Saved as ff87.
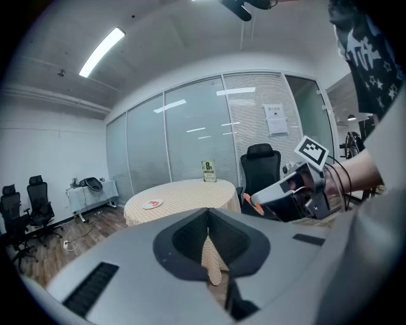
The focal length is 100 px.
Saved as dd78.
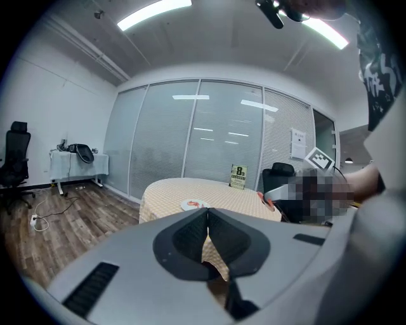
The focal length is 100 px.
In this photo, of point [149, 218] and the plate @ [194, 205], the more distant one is the plate @ [194, 205].
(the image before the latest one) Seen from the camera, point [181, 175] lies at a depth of 5.1 feet.
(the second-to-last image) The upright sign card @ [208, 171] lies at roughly 3.6 feet from the camera.
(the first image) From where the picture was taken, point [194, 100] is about 4.7 feet away.
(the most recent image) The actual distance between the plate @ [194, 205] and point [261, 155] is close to 4.0 feet.
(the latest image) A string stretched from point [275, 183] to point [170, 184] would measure 4.2 feet.
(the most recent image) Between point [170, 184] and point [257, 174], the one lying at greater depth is point [257, 174].
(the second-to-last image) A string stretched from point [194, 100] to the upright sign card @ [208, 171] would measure 3.9 feet.
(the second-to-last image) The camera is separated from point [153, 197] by 2.5 feet.
